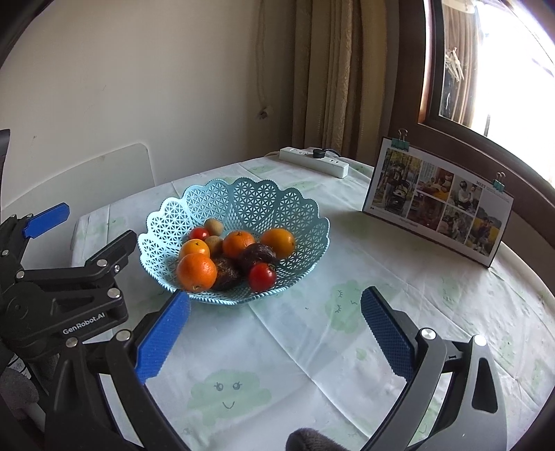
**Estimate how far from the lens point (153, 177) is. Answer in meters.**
0.655 meters or so.

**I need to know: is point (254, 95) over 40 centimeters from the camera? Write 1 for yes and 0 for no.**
1

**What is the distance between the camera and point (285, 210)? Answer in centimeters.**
Around 30.0 centimeters.

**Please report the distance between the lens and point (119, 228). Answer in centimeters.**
The camera is 29.4 centimeters from point (119, 228).

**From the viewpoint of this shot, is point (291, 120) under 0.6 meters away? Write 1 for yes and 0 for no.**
0

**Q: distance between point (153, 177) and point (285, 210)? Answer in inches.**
Around 23.3 inches, point to point.

